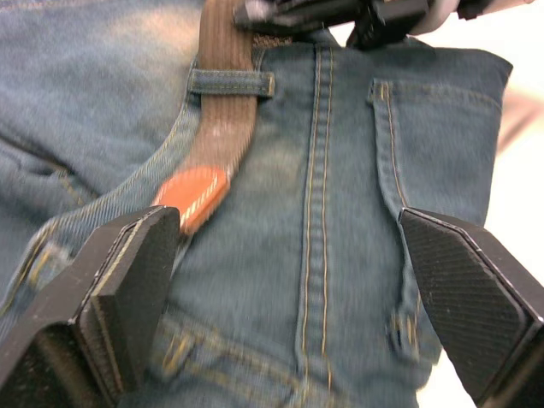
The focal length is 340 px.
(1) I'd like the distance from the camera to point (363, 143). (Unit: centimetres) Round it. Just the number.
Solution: 17
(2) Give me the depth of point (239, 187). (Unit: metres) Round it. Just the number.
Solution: 0.15
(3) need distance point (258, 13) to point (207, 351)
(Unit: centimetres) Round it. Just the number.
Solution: 15
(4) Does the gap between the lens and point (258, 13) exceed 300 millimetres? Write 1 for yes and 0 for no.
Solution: 0
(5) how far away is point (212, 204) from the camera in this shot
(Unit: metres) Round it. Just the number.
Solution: 0.13
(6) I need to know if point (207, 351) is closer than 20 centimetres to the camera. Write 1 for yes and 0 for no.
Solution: 1
